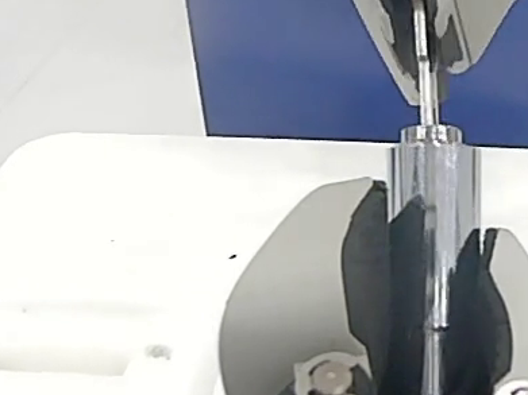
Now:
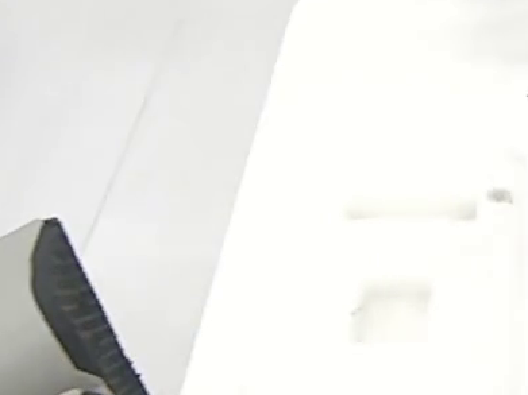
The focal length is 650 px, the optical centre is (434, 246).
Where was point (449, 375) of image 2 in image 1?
out of view
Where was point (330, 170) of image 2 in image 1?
out of view
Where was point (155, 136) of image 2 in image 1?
out of view
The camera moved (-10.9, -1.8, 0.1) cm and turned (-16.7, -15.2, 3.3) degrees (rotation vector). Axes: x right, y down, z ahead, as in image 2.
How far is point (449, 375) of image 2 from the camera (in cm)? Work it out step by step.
In image 1: out of view, so can't triangulate
Depth by eye ≈ 38.7 cm
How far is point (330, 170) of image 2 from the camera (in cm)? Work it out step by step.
In image 1: out of view, so can't triangulate
Depth by eye ≈ 49.4 cm
